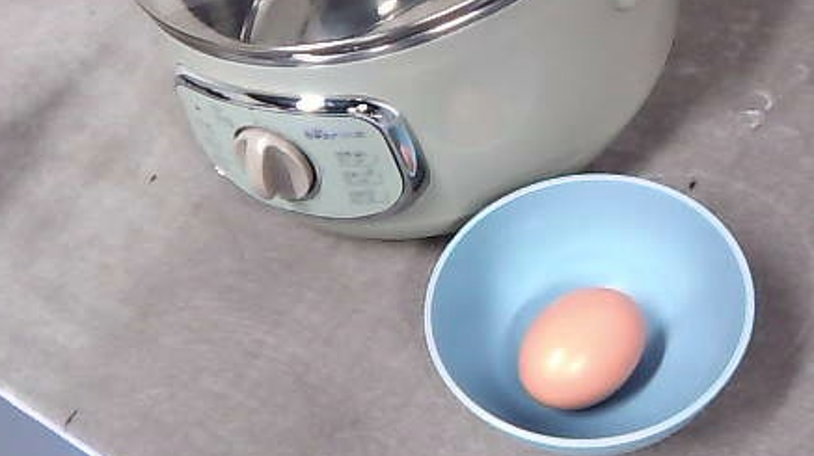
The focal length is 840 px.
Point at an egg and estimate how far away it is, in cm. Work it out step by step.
Pixel: (583, 348)
Opposite edges: (532, 397), (632, 297)
Apparent size = sqrt((632 - 532)**2 + (397 - 297)**2) = 141 px
Real size ~ 5.7 cm
Depth = focal length * real size / apparent size = 840 * 5.7 / 141 = 34.0 cm
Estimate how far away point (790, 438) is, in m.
0.330
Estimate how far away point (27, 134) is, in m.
0.563
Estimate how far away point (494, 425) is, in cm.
31.1
